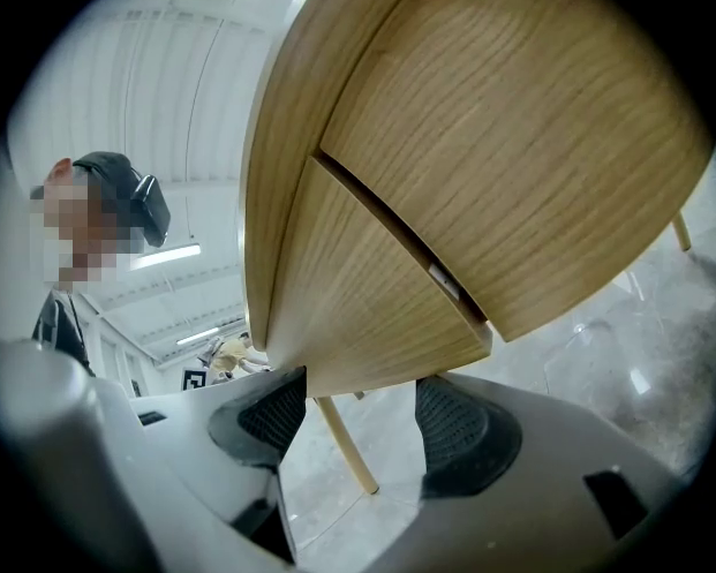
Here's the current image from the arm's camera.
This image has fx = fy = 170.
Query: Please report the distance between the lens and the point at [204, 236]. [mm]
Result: 2225 mm.
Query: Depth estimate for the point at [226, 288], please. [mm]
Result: 3566 mm.
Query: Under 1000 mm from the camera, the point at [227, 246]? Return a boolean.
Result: False
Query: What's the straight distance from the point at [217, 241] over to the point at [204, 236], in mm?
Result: 255 mm.
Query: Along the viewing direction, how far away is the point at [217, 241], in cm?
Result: 247.1 cm.
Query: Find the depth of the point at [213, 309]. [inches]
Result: 148.9 in.
